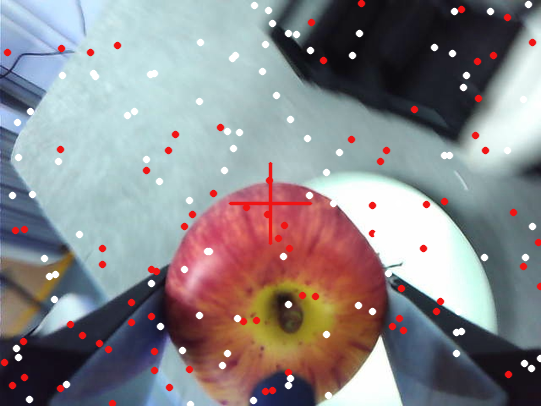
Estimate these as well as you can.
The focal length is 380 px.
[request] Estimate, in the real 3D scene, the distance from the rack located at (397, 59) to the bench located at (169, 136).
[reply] 28.2 cm
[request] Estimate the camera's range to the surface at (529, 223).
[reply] 27.7 cm
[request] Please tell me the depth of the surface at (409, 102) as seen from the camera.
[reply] 31.8 cm
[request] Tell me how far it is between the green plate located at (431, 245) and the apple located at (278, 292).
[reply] 22.9 cm
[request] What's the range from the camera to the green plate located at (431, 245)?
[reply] 29.6 cm
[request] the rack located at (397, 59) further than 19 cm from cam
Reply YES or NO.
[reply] YES
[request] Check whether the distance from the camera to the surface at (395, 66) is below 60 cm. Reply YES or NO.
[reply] YES
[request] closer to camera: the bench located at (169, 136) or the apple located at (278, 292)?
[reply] the apple
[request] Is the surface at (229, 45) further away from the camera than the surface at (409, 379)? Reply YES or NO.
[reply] YES
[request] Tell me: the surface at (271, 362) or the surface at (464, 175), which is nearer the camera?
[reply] the surface at (271, 362)
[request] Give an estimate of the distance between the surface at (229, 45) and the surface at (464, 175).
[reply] 32.3 cm
